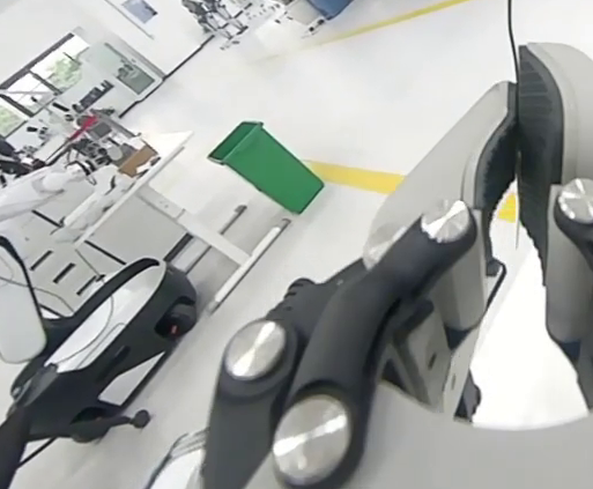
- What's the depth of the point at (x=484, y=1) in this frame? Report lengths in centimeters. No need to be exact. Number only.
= 279
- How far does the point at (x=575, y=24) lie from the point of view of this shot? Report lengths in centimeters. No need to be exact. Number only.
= 188
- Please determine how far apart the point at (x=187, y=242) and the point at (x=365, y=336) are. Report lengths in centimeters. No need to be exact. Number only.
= 358
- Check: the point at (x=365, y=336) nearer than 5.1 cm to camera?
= No
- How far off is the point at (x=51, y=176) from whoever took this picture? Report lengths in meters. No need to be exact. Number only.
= 2.56
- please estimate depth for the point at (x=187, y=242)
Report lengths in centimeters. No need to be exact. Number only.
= 361
